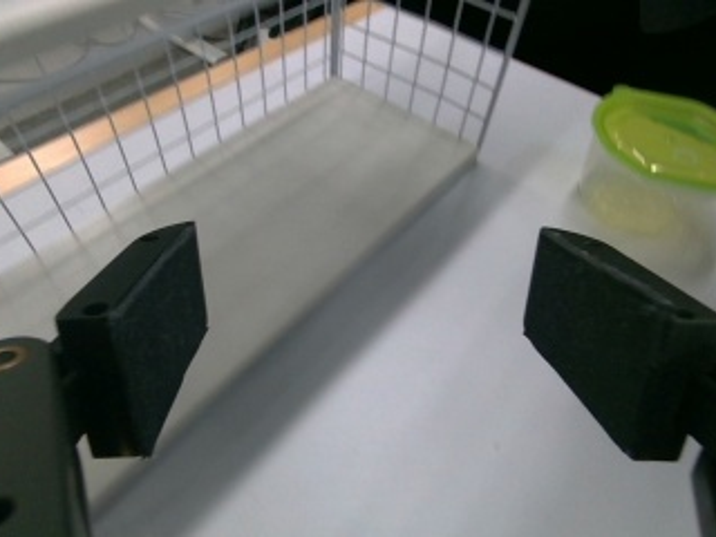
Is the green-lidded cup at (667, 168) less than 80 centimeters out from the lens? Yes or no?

Yes

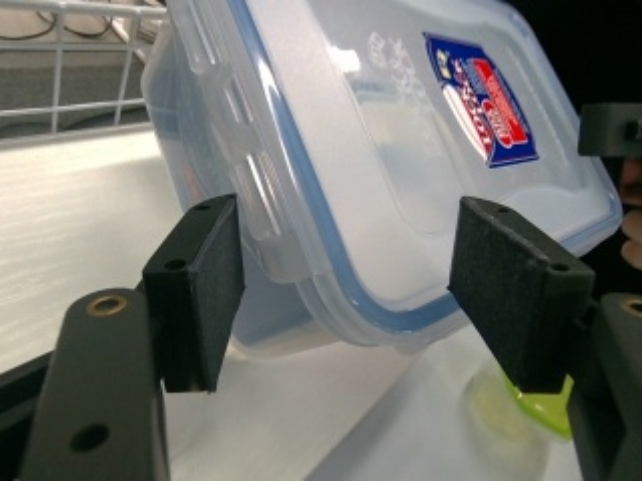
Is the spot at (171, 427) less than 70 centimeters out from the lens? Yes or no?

Yes

